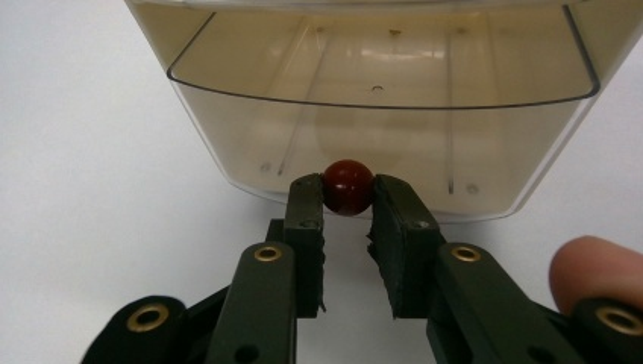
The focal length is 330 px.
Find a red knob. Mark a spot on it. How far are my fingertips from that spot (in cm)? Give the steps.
Where the fingertips would meet: pixel (347, 201), depth ≈ 11.2 cm
Red knob: pixel (346, 185), depth ≈ 9.7 cm
Ahead = object depth - fingertip depth = 9.7 - 11.2 = -1.5 cm
Right of the fingertips ≈ -0.1 cm
Down from the fingertips ≈ -0.5 cm
Straight-line distance = √(ahead² + right² + down²) = √((-1.5)² + (-0.1)² + (-0.5)²) = 1.6 cm
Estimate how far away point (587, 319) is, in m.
0.054
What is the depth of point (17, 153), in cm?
22.3
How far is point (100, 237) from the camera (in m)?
0.174
